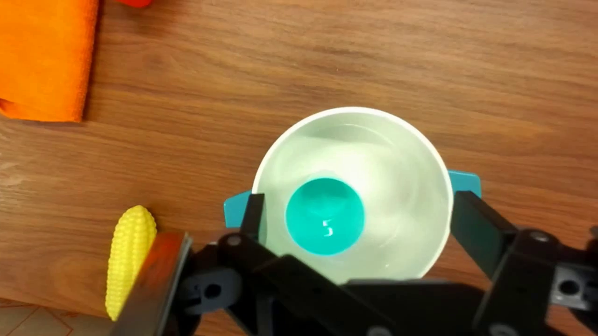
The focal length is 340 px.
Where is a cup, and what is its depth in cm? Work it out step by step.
Location: (325, 216)
Opposite edges: (285, 216), (364, 216)
Size in the image = 364 − 285 = 79 px
True size ≈ 5.3 cm
Depth = focal length × true size / size in the image = 340 × 5.3 / 79 = 22.8 cm
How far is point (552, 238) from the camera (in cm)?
11.8
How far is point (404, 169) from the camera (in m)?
0.265
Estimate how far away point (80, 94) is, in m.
0.272
